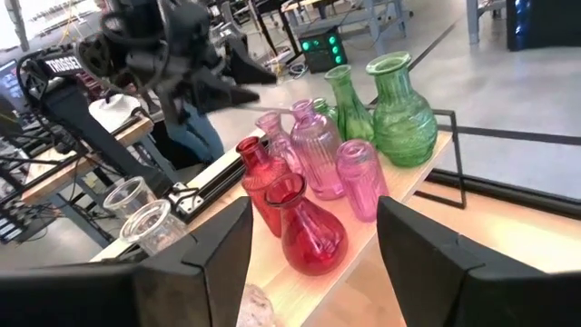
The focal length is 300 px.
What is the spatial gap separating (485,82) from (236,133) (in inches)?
92.11

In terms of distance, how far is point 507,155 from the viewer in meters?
1.58

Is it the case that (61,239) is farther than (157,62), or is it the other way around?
(61,239)

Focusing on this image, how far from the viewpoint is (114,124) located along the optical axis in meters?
1.93

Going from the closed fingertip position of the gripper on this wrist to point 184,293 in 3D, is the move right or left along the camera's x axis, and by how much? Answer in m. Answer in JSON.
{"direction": "left", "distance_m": 0.029}

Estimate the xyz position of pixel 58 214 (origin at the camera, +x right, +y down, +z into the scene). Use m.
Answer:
(-1.385, 0.322, 1.752)

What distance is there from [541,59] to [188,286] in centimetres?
290.5

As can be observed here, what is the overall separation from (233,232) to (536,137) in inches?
80.62

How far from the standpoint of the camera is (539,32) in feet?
7.26

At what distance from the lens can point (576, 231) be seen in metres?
0.37

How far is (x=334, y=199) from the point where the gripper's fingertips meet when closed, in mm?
281

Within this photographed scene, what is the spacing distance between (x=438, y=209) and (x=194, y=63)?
43.1 cm

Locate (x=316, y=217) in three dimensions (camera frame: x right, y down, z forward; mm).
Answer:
(27, 55, 287)

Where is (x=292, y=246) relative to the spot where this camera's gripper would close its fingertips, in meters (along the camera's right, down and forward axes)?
(-0.007, 0.066, 0.182)

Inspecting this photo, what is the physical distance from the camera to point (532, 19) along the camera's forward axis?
2.21 m

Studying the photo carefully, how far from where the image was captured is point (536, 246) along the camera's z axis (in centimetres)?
37.8

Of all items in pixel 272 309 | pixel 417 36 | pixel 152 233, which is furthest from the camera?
pixel 417 36

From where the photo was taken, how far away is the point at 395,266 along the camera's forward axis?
98mm

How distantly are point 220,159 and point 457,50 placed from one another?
2.79 meters

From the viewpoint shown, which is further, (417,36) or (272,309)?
(417,36)

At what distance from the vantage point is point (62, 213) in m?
1.71

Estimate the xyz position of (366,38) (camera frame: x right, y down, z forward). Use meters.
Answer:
(1.026, -1.628, 3.891)

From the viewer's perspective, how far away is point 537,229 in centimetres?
39.4

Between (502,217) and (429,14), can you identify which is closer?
(502,217)

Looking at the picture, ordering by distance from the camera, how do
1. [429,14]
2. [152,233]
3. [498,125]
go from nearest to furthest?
[152,233] → [498,125] → [429,14]

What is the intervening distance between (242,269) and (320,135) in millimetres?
271

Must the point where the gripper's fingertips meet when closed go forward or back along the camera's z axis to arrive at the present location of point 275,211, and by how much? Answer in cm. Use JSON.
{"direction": "forward", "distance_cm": 22.6}
